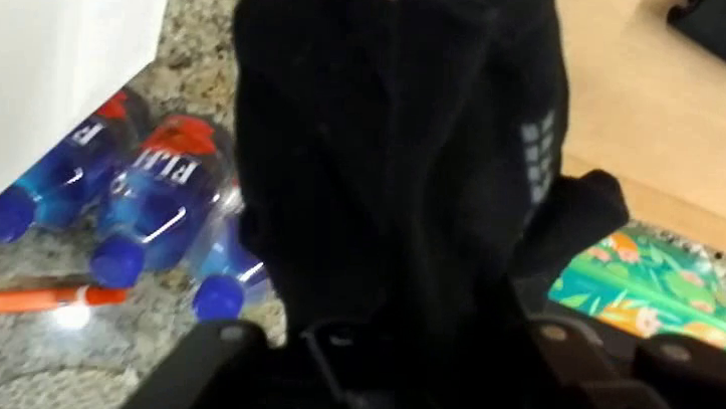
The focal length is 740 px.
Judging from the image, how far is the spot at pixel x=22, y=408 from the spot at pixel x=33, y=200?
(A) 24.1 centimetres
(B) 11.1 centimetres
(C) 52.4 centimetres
(A) 24.1 centimetres
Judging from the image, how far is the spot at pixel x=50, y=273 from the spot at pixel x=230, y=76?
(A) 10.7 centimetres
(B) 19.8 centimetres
(B) 19.8 centimetres
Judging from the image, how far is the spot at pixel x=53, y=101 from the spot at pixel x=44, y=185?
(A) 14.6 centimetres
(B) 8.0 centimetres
(B) 8.0 centimetres
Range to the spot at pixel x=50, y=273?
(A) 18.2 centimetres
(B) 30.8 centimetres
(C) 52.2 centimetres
(C) 52.2 centimetres
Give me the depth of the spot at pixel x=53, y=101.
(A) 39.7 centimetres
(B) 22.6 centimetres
(A) 39.7 centimetres
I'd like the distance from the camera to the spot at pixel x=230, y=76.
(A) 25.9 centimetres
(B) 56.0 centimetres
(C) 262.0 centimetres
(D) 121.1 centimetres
(B) 56.0 centimetres
